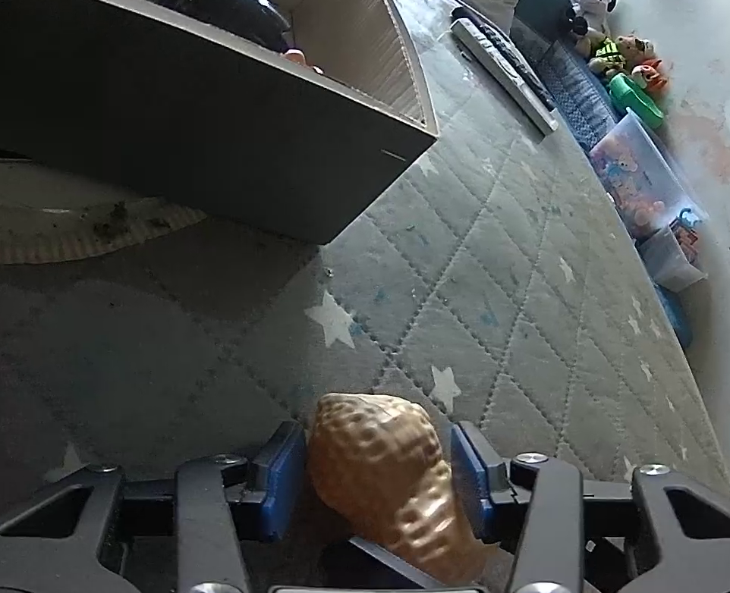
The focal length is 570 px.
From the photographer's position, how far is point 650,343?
461 millimetres

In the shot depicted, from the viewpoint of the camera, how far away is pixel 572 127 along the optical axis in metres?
2.041

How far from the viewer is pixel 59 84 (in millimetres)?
139

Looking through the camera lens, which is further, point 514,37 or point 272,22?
point 514,37

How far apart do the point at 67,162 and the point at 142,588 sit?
0.441ft

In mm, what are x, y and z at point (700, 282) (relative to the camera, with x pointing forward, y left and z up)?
(1803, -1215, 54)

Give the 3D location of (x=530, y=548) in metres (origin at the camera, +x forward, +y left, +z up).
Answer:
(0.073, -0.024, -0.036)

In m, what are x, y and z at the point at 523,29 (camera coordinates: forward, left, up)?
(2.070, -0.639, 1.092)

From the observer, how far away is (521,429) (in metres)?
0.265

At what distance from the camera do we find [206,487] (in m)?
0.094

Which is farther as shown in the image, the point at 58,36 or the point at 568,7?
the point at 568,7

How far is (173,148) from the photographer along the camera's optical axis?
0.172 meters

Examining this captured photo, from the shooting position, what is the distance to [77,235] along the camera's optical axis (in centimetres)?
16.4

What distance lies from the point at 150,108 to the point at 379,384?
5.16 inches

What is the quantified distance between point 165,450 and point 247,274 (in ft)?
0.250

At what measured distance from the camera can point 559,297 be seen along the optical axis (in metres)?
0.372

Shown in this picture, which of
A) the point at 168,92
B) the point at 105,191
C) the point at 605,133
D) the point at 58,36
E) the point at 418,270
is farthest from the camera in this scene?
the point at 605,133

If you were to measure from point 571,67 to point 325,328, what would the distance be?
88.39 inches

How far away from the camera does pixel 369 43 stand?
0.242 meters

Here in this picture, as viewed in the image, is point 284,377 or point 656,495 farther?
point 284,377

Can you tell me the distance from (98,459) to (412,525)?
0.085 meters

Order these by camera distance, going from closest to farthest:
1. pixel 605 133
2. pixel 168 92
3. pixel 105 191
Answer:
pixel 168 92
pixel 105 191
pixel 605 133

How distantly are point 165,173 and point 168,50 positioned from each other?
0.053m
